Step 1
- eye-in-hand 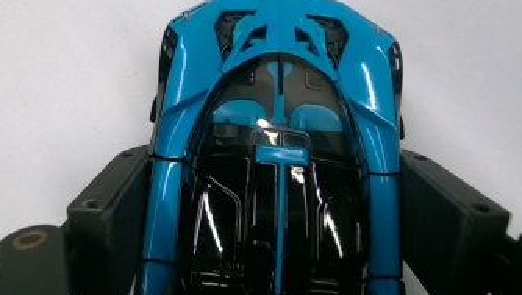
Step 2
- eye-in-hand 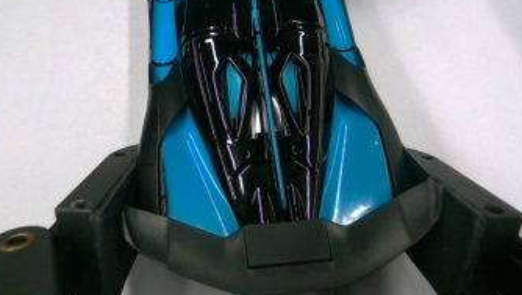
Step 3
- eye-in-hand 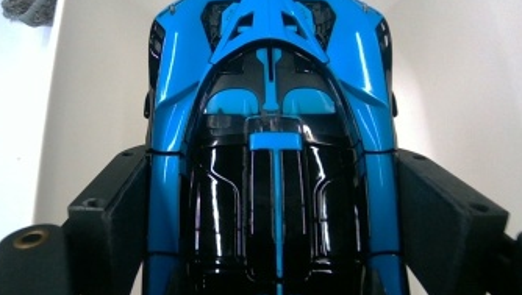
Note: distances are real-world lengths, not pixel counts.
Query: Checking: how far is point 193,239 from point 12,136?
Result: 263 millimeters
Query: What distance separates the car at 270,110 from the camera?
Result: 76 millimeters
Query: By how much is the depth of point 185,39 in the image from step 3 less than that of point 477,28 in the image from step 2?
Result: 59 millimeters
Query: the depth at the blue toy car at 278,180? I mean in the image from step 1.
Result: 75 millimeters
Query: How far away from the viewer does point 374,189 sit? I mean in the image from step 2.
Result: 74 millimeters
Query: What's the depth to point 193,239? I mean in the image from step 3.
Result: 72 millimeters
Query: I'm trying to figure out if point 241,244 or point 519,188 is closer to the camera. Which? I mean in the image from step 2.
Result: point 241,244
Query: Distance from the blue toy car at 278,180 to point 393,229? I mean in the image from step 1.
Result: 28 millimeters
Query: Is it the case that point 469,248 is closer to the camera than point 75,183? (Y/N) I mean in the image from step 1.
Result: Y
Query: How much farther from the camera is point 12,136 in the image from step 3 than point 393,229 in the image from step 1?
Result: 178 millimeters
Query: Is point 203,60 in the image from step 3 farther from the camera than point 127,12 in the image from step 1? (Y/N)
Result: N
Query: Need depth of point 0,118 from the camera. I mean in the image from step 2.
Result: 112 millimeters
